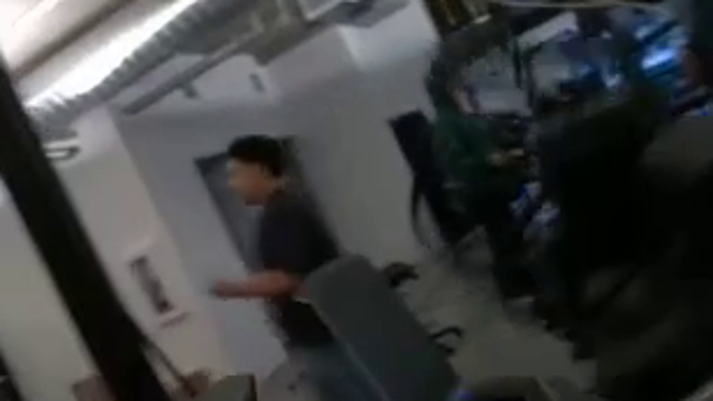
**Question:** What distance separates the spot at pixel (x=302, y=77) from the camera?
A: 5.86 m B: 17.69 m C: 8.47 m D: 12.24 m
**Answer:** A: 5.86 m

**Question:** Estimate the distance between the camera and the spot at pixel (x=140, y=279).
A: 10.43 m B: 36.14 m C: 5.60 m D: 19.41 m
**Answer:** C: 5.60 m

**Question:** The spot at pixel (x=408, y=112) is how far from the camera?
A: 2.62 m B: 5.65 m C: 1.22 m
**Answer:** B: 5.65 m

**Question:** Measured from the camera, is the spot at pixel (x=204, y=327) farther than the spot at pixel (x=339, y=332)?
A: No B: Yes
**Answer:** B: Yes

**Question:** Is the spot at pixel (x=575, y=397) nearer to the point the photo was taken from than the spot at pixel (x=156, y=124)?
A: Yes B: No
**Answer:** A: Yes

